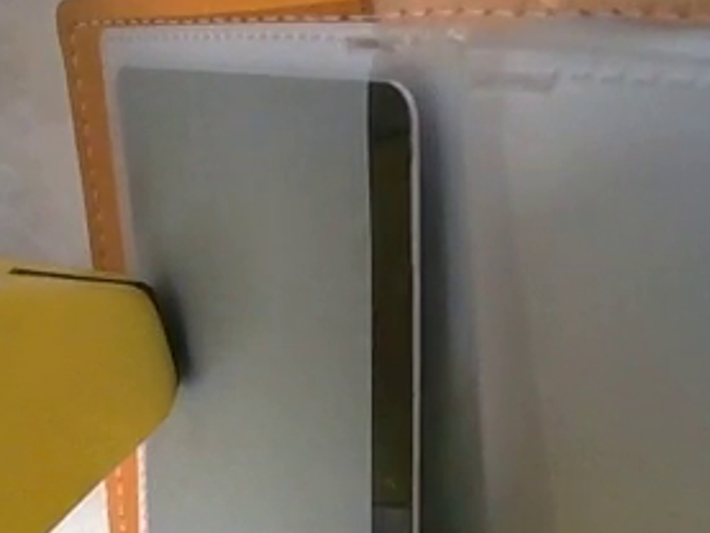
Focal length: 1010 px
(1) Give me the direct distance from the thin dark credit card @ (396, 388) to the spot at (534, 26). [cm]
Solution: 3.4
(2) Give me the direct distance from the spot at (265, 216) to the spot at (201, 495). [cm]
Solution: 4.2
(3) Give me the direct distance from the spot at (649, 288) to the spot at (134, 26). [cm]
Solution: 7.2
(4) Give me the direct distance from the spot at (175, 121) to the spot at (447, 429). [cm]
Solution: 4.8
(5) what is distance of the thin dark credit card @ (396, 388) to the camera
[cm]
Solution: 9.1
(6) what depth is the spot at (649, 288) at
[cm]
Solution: 7.1
